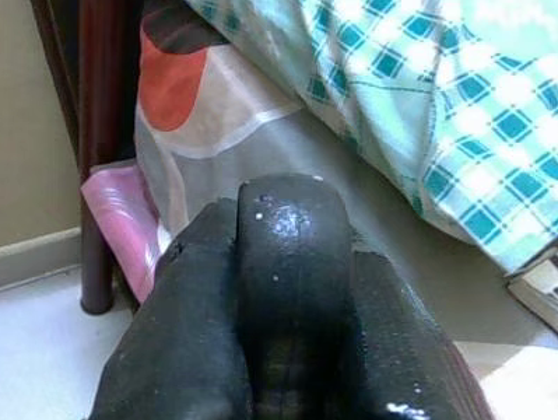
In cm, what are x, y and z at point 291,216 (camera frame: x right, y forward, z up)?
(0.2, 6.8, -0.1)

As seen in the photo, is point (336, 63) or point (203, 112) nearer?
point (336, 63)

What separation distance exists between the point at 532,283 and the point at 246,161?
204 millimetres

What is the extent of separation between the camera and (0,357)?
0.790m

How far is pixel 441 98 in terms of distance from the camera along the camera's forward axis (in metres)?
0.299

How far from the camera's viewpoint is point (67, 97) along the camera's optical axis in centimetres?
65.3

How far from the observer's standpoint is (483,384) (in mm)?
313

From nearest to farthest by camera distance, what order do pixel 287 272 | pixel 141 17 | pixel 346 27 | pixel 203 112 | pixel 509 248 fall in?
pixel 287 272, pixel 509 248, pixel 346 27, pixel 203 112, pixel 141 17

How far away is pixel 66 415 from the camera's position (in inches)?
30.02

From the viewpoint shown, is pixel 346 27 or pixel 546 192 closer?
pixel 546 192

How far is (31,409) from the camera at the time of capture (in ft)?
2.484

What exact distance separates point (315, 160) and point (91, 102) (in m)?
0.323

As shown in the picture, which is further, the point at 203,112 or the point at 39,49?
the point at 39,49

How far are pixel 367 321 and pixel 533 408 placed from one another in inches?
11.29

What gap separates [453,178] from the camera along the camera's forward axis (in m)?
0.282

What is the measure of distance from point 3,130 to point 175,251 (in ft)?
2.333

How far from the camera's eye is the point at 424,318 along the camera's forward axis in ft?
0.226

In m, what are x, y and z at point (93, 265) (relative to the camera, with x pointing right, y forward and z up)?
(-0.261, 0.782, -0.078)

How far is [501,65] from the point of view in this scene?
1.009 feet

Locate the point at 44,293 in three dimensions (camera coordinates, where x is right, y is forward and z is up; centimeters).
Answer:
(-36.9, 86.7, -13.2)

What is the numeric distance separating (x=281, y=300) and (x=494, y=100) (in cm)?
26.6

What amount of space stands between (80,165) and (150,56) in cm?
21.7

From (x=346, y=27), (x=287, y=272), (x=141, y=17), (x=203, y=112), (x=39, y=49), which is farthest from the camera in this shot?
(x=39, y=49)
